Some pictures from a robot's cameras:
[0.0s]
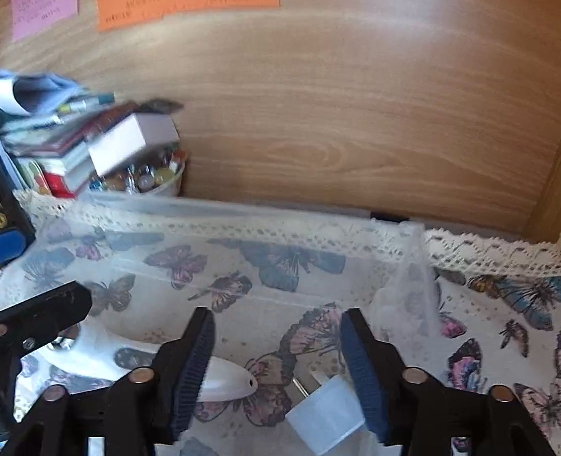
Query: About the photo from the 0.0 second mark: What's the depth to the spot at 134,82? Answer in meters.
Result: It's about 0.291 meters away.
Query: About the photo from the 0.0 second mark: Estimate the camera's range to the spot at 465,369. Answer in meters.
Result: The depth is 0.170 meters.
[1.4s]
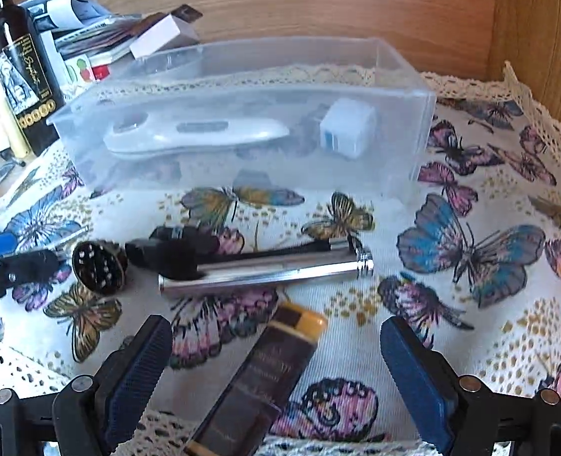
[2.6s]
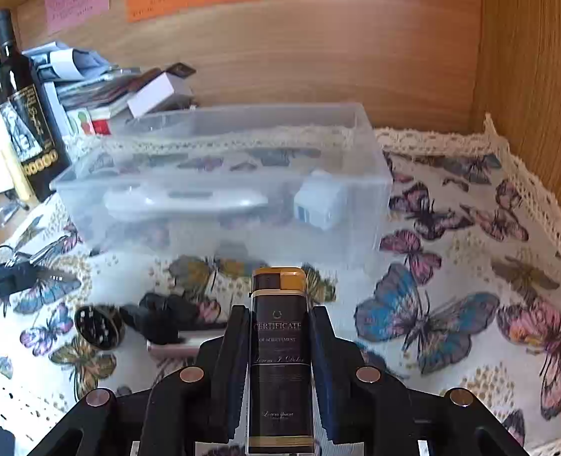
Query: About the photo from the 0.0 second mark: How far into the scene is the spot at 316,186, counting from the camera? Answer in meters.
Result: That's 0.333 meters.
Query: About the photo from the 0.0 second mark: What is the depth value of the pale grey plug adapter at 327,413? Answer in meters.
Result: Maybe 0.129 meters.
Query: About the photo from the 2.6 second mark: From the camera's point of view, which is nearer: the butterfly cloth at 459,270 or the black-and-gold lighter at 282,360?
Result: The black-and-gold lighter is nearer the lens.
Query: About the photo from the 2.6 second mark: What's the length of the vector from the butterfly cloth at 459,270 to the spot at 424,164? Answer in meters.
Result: About 0.175 meters, straight-line.
